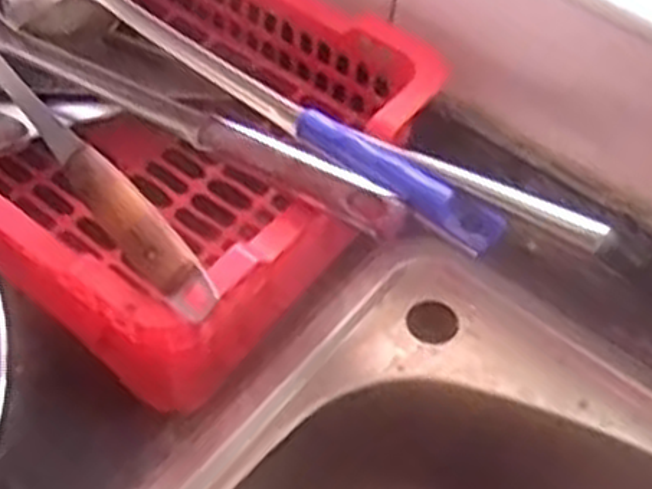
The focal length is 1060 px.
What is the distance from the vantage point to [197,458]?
0.585m

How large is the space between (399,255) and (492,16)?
15.4cm

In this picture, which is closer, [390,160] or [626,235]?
[390,160]

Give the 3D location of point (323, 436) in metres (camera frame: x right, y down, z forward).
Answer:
(-0.003, 0.133, 0.741)

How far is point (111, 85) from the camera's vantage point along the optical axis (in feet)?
2.054

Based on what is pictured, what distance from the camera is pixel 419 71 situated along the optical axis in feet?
2.023

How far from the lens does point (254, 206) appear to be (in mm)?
652

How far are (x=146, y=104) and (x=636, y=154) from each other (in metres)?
0.282

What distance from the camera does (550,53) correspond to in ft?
2.015

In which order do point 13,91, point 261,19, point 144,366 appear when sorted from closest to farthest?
point 144,366 → point 13,91 → point 261,19

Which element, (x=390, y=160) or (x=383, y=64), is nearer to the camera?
(x=390, y=160)

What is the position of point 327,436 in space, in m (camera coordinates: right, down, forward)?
(0.000, 0.133, 0.741)

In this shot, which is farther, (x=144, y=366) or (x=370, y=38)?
(x=370, y=38)

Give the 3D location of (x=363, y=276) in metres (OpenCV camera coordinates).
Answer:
(0.022, 0.020, 0.656)

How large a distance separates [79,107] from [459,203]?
24.0 cm

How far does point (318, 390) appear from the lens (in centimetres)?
62.1

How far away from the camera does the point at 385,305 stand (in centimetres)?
65.0

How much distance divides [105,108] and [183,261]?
0.182 metres

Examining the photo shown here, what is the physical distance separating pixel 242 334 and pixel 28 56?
206mm

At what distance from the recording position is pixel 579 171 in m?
0.640

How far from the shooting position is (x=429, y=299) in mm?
658

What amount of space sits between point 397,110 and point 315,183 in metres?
0.081

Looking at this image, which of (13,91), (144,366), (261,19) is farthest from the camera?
(261,19)
